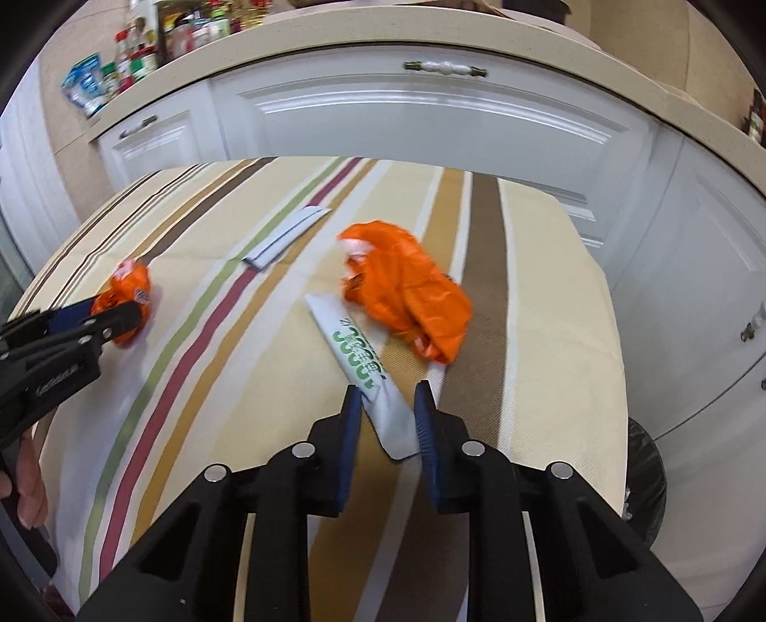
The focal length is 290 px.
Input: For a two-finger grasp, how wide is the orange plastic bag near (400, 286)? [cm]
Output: 4 cm
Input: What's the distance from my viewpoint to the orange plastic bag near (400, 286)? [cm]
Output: 12 cm
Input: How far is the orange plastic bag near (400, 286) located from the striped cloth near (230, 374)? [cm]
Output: 10 cm
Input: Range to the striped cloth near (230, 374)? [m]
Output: 0.13 m
